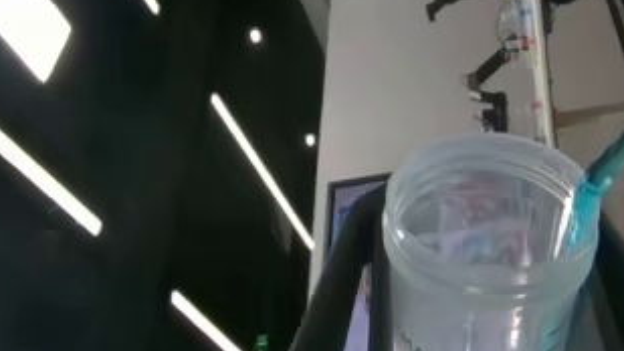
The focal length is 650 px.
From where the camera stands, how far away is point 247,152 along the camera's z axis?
20.331ft

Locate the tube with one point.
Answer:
[471, 349]

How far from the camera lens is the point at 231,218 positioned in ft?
19.09

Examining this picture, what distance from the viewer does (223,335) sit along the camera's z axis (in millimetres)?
5418

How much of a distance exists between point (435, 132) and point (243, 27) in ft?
10.07

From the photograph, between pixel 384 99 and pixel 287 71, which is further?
pixel 287 71

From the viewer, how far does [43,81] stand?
4.55m

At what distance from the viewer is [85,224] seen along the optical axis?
452.1 centimetres

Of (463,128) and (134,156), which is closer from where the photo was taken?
(463,128)

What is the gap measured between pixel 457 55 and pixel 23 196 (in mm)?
2836

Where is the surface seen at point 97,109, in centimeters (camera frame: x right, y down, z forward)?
(-145.5, -44.1, 489.9)

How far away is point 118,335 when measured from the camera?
14.960ft

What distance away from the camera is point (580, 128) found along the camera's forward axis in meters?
3.79

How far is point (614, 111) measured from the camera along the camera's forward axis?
2948 millimetres

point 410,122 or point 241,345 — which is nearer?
point 410,122

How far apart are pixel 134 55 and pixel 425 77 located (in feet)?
7.54

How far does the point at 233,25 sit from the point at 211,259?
7.404ft

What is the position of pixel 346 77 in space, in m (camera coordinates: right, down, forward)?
(0.258, -0.672, 4.627)
